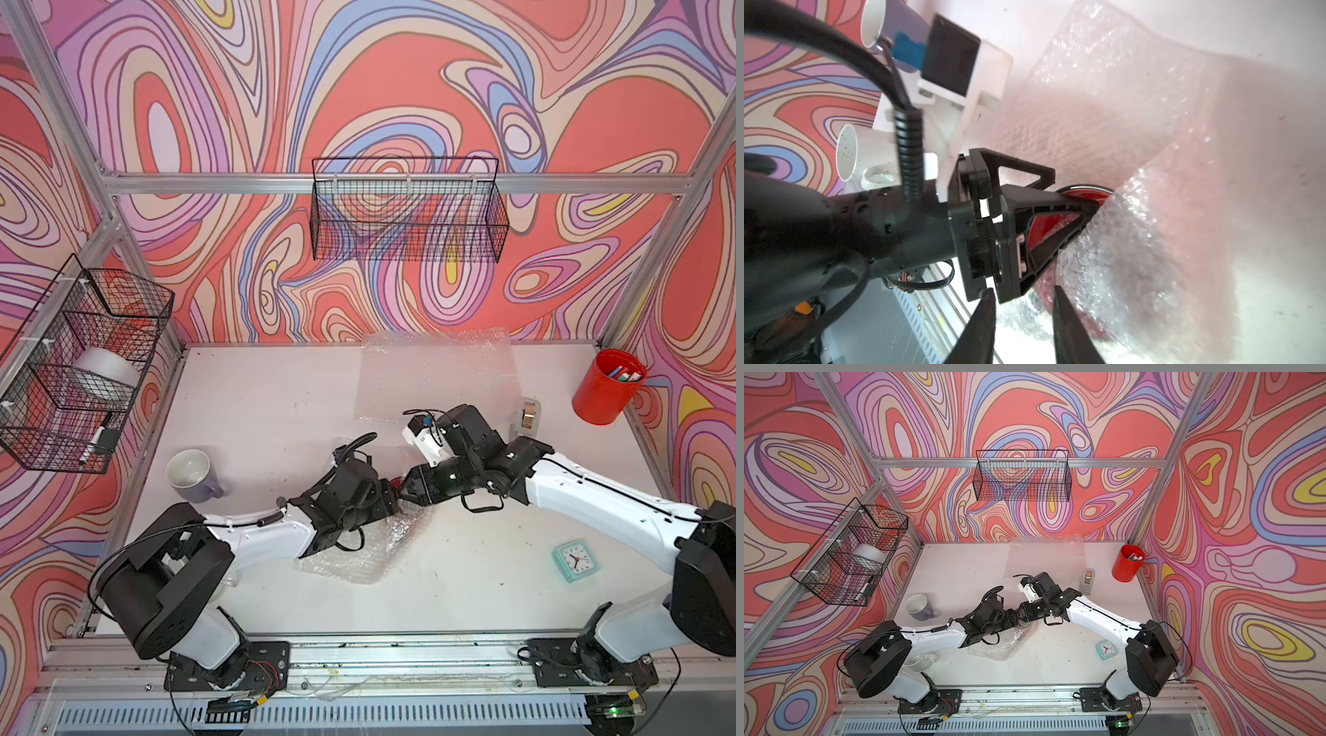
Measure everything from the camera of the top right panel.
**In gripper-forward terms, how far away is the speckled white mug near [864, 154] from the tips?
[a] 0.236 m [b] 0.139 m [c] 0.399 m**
a

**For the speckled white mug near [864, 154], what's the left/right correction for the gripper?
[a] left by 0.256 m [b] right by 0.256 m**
a

